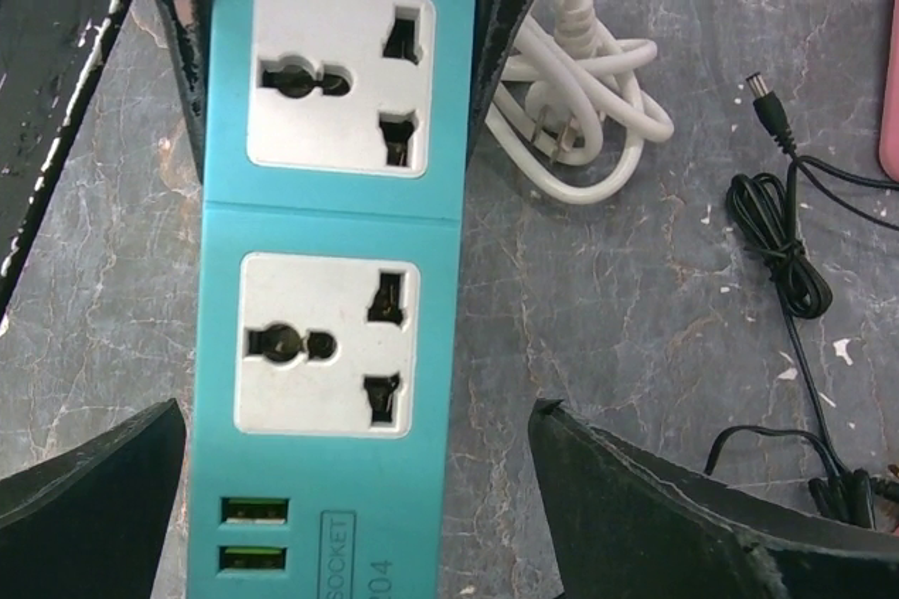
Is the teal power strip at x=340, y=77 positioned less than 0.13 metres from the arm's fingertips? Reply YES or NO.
YES.

